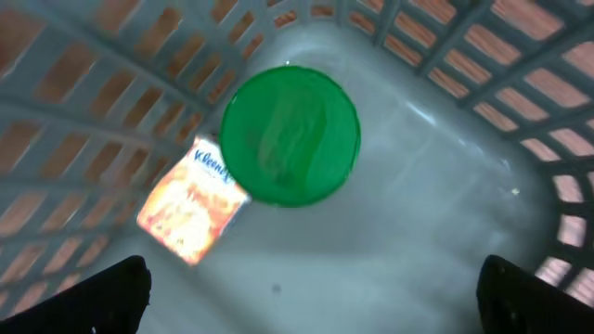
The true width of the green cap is 7 cm.
